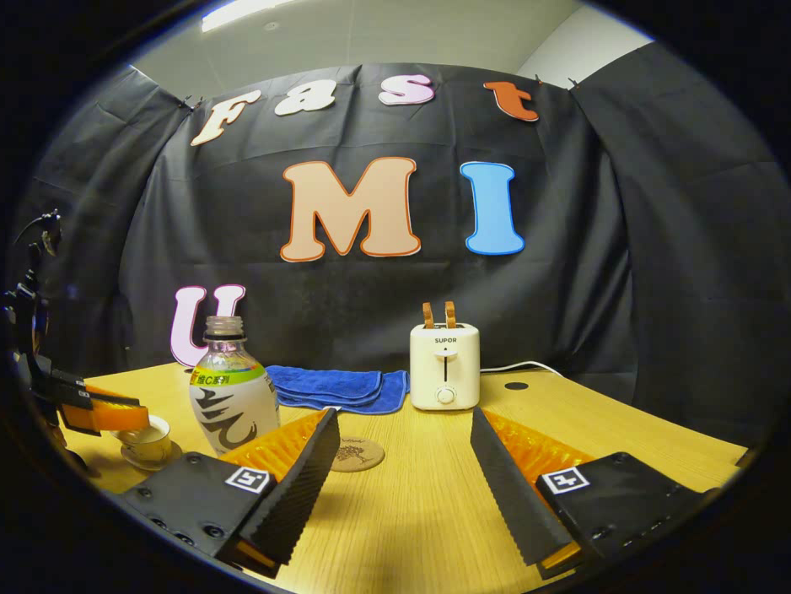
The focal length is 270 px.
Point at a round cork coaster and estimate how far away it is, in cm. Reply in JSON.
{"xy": [359, 456], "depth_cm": 30.1}
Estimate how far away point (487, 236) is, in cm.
70.9
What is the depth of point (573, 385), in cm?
53.5
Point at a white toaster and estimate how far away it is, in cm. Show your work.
Position in the image: (445, 348)
Edge pixels: (410, 366), (479, 366)
Span in the image = 479 - 410 = 69 px
Physical span ≈ 12.6 cm
Depth = focal length × physical span / span in the image = 270 × 12.6 / 69 = 49.3 cm
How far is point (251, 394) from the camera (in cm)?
13.9
